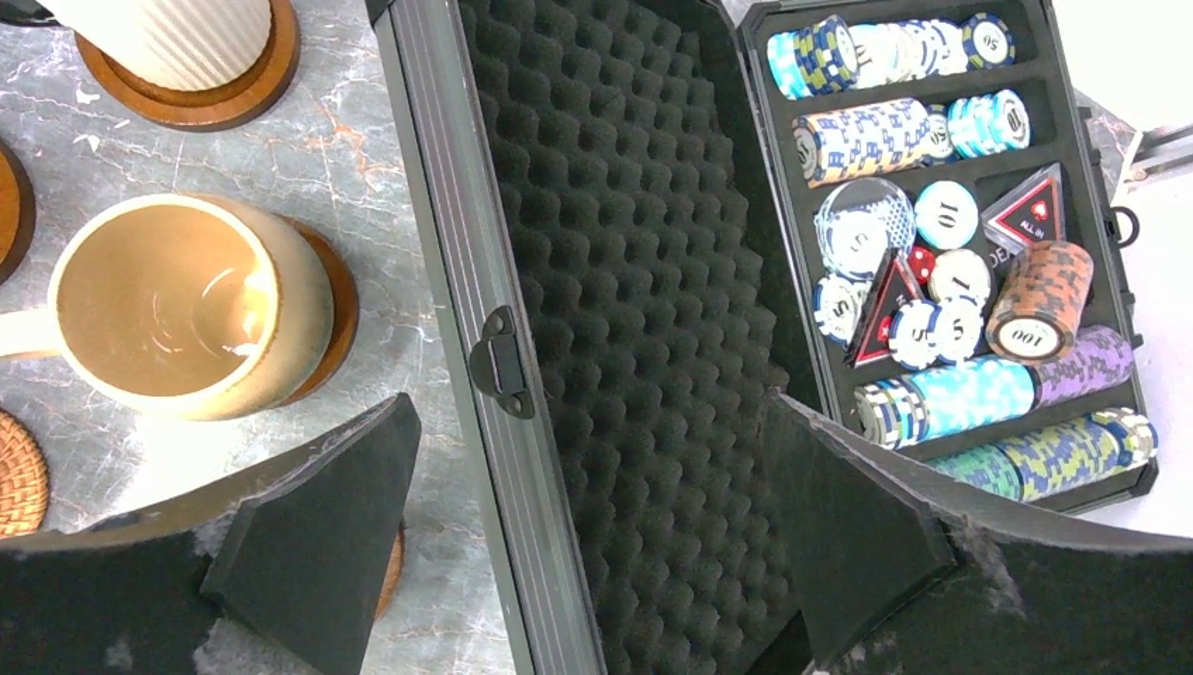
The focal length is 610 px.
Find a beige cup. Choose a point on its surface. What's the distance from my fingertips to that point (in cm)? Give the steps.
Where the fingertips would meet: at (586, 408), depth ≈ 15.0 cm
Beige cup: at (184, 319), depth ≈ 29.8 cm
Forward = object depth - fingertip depth = 29.8 - 15.0 = 14.8 cm
Right of the fingertips ≈ -20.0 cm
Down from the fingertips ≈ -2.6 cm
Distance = √(forward² + right² + down²) = √(14.8² + (-20.0)² + (-2.6)²) = 25.0 cm
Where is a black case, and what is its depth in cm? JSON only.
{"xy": [553, 626], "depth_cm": 18.4}
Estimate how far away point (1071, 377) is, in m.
0.344
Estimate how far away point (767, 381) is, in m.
0.324
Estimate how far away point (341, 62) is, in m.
0.352
